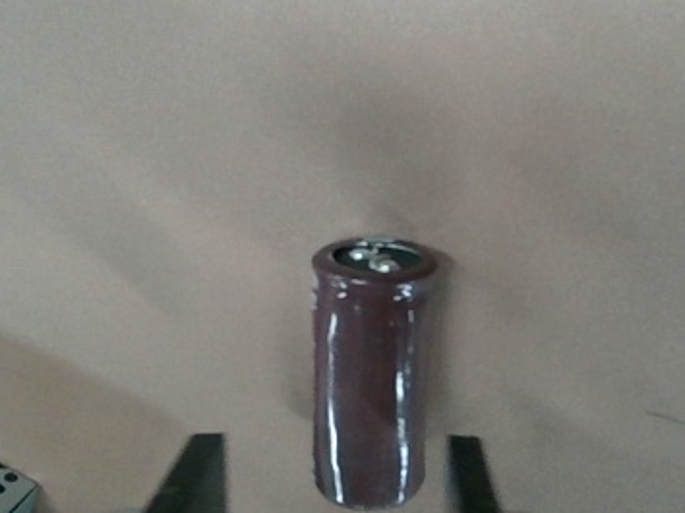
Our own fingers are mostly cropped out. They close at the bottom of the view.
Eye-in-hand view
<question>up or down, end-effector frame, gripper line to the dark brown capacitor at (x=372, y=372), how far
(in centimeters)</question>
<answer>up 2.7cm</answer>
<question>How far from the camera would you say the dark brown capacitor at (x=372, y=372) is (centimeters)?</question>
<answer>17.0cm</answer>
